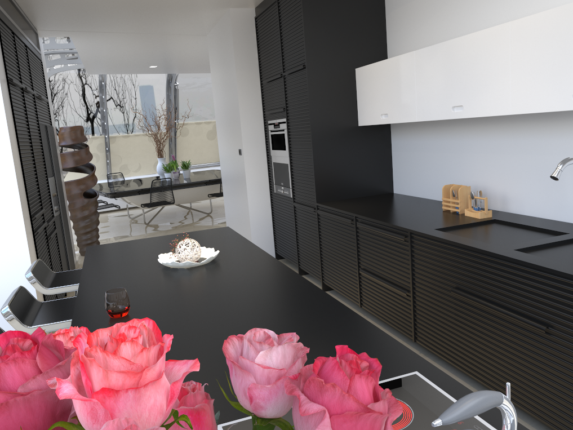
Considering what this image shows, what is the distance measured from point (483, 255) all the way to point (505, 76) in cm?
108

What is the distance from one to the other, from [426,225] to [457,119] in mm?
1078

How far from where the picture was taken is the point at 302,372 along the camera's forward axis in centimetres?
31

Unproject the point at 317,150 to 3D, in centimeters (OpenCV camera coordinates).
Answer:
(28, -59, 452)

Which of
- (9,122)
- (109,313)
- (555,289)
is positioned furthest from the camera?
(9,122)

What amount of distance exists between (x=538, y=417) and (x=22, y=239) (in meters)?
3.54

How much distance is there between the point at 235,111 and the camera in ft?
19.1

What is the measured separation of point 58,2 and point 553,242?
468 cm

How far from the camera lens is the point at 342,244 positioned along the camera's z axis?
4204 mm

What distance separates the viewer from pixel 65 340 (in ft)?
1.13

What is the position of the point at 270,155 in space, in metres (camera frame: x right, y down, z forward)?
(-0.18, -0.68, 5.73)

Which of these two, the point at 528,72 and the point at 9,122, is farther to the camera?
the point at 9,122

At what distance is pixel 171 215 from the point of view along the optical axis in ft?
33.9

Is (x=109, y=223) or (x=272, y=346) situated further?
(x=109, y=223)

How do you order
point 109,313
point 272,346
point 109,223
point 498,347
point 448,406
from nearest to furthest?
point 272,346
point 448,406
point 109,313
point 498,347
point 109,223

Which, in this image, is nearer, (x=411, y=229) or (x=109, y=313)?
(x=109, y=313)

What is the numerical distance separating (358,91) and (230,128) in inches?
85.5

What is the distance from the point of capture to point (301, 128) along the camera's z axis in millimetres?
4709

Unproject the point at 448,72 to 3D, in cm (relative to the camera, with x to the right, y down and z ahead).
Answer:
(109, -95, 334)

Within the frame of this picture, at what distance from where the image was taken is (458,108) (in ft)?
10.9

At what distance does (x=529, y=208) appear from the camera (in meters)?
3.28

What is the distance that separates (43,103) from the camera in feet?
18.1

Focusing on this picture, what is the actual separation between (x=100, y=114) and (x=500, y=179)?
9.82 meters
